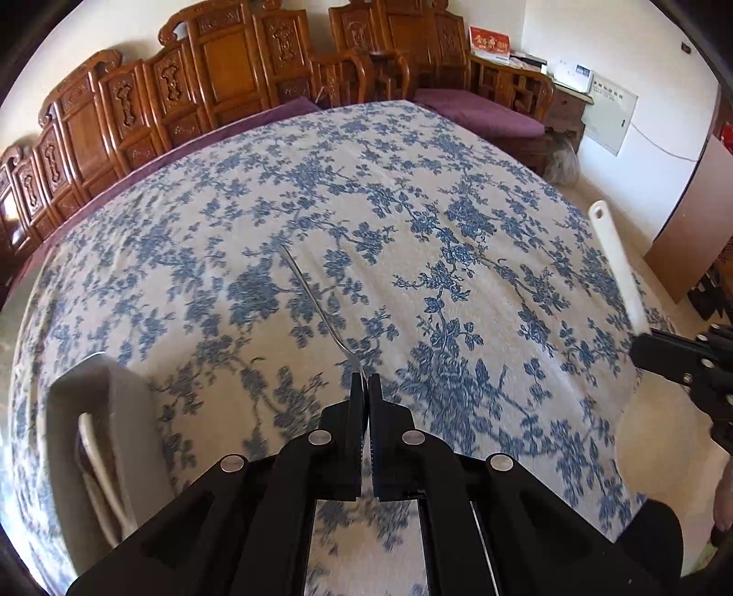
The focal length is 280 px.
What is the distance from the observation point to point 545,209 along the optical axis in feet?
0.965

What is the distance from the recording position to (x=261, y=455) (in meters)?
0.160

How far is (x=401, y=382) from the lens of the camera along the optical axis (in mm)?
187

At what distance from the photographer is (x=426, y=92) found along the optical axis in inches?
35.71

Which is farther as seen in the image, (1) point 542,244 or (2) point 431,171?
(2) point 431,171

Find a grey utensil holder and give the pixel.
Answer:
(101, 394)

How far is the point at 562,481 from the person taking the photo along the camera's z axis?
136 millimetres

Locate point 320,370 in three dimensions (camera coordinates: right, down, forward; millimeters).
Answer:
(-32, 41, 193)

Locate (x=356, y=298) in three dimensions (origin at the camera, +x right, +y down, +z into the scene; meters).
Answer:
(-0.008, -0.011, 0.226)

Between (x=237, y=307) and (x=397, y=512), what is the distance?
0.653 ft

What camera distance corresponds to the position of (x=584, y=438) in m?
0.150

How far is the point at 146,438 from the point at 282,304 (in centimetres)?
15.6

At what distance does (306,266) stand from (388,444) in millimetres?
195

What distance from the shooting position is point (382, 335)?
0.207 meters

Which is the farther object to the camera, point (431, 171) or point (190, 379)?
point (431, 171)

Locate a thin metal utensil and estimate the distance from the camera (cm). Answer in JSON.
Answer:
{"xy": [312, 303], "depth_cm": 22.4}

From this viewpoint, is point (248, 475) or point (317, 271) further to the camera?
point (317, 271)

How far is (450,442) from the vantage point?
162 millimetres

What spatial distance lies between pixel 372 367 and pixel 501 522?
5.89 inches

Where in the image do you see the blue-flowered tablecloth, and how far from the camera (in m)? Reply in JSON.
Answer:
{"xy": [458, 229], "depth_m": 0.269}
